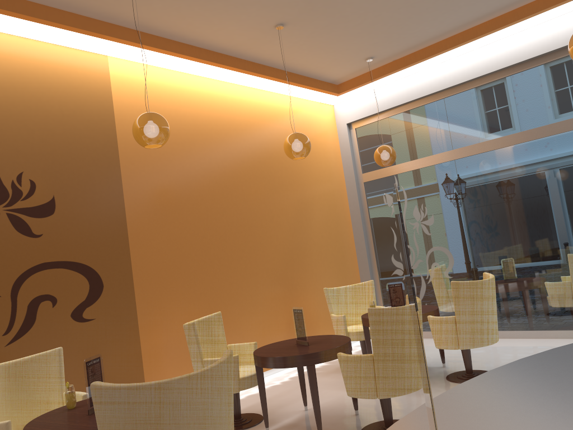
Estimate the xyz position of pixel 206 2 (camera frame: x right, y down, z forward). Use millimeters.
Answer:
(-769, -2048, 4786)

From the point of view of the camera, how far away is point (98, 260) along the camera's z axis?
4882mm

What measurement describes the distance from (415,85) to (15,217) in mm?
5512

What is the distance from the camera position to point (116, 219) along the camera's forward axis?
5.09m

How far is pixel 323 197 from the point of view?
7.67m

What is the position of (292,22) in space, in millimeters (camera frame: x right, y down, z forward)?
(70, -2110, 5432)

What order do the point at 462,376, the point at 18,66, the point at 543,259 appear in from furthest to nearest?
the point at 543,259 > the point at 462,376 > the point at 18,66

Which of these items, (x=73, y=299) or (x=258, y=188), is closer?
(x=73, y=299)

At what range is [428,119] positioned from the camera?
23.8 feet

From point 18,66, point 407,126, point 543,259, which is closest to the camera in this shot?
point 18,66

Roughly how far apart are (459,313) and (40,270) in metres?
3.92

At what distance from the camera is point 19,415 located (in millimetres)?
3721

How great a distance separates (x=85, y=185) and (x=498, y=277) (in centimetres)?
526

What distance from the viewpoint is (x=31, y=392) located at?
12.5 ft

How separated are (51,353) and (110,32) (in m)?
3.05

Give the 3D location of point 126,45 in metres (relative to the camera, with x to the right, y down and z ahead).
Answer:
(-1.67, -1.76, 5.16)

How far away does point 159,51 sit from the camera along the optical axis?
5349 millimetres

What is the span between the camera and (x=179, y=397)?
7.49 feet

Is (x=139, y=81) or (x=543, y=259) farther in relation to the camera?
(x=543, y=259)

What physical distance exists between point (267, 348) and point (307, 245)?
287 centimetres

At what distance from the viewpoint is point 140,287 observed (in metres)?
5.16

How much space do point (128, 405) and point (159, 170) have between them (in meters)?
3.67
